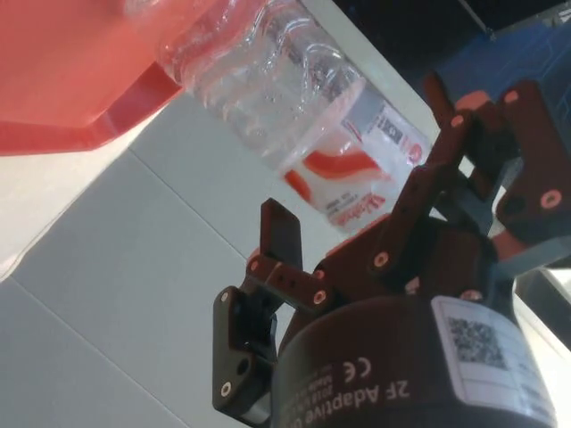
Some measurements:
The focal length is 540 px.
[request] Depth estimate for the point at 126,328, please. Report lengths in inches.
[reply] ~53.4 inches
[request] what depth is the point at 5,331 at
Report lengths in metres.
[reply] ~1.326 metres
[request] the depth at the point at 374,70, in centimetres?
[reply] ~171.6 centimetres
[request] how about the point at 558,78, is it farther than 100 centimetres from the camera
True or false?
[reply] true
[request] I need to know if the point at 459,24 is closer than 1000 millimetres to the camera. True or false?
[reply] false
